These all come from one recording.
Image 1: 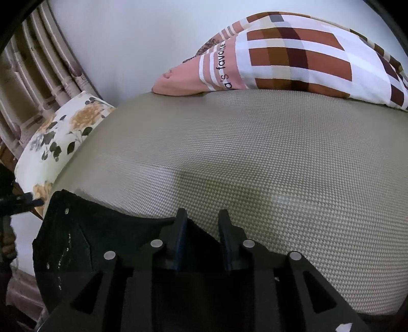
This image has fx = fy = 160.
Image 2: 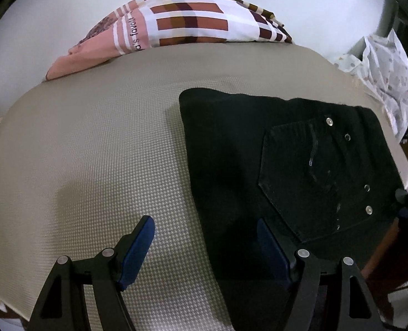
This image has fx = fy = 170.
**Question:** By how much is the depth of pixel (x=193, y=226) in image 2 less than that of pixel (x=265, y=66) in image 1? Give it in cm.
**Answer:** 4.5 centimetres.

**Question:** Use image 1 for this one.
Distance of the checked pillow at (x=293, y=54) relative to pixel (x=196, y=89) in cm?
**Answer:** Around 19.9 centimetres.

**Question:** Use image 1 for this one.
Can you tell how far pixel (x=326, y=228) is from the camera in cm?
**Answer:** Around 8.9 centimetres.

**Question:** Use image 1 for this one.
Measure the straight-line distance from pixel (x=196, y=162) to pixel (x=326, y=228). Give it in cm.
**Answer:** Around 15.2 centimetres.

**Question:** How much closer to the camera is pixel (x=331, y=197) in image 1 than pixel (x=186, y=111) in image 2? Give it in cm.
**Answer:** 6.8 centimetres.

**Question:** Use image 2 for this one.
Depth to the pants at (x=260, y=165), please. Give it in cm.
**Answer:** Around 13.7 centimetres.

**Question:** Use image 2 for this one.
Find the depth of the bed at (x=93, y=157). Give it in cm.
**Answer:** Around 17.2 centimetres.

